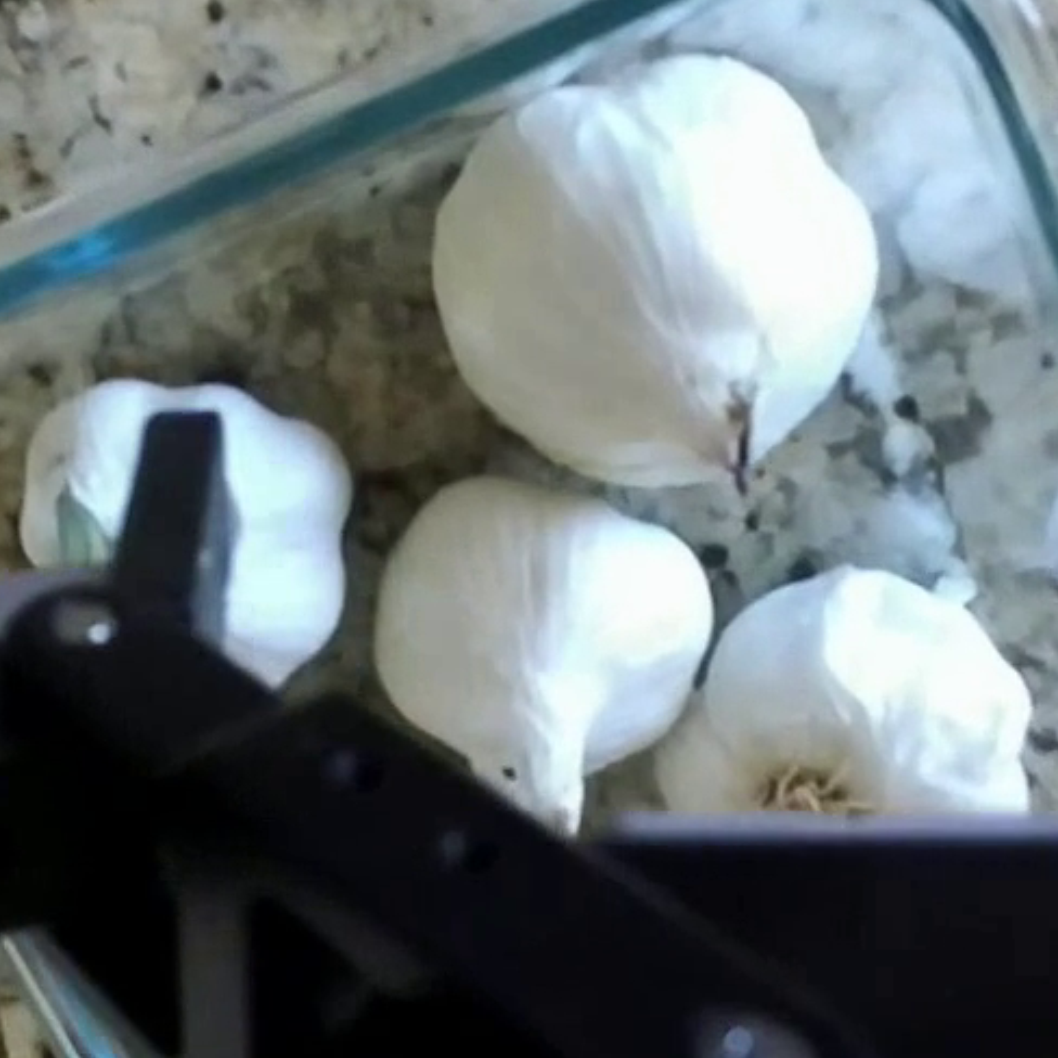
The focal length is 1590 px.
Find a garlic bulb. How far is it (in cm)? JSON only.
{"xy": [649, 226], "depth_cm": 20.3}
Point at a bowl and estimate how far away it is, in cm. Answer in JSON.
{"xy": [235, 269], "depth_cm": 25.0}
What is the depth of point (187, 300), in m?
0.252
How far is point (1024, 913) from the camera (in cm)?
9.0
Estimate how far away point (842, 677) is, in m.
0.221
